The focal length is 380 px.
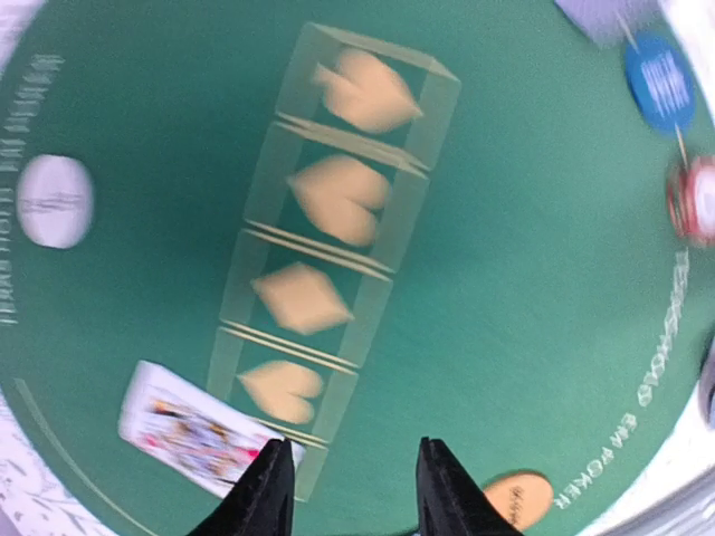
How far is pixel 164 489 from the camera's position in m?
0.182

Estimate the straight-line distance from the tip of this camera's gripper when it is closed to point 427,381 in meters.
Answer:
0.078

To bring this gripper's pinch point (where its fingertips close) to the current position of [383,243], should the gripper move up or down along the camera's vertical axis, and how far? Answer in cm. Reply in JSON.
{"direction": "up", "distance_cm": 5.9}

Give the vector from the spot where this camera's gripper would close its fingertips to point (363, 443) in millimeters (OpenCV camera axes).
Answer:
(4, 36, 77)

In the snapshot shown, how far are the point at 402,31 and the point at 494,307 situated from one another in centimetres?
12.5

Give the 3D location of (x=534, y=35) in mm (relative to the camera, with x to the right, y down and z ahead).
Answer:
(81, -102, 137)

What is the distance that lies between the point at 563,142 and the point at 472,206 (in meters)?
0.053

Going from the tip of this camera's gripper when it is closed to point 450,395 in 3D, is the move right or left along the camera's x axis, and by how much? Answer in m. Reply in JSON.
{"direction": "right", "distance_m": 0.044}

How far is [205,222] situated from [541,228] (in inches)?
5.72

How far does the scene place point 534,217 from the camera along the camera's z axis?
0.151 metres

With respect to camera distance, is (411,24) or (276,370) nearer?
(411,24)

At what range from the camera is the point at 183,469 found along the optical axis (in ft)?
0.585

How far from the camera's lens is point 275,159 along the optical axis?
0.492ft

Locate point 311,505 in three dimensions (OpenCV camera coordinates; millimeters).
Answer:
(-24, 133, 179)

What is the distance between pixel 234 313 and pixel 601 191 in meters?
0.176

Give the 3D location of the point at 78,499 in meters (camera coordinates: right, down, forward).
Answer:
(-0.202, 0.174, 0.191)

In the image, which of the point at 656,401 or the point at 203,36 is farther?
the point at 656,401

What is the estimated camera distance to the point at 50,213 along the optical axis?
15.2 centimetres

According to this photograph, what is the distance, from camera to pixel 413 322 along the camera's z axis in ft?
0.524

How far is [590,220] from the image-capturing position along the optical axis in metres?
0.150

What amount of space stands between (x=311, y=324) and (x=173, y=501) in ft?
0.502

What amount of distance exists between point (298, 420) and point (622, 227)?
0.180m

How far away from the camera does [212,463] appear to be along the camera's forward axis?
176mm

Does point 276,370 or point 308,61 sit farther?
point 276,370

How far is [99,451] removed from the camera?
0.180m
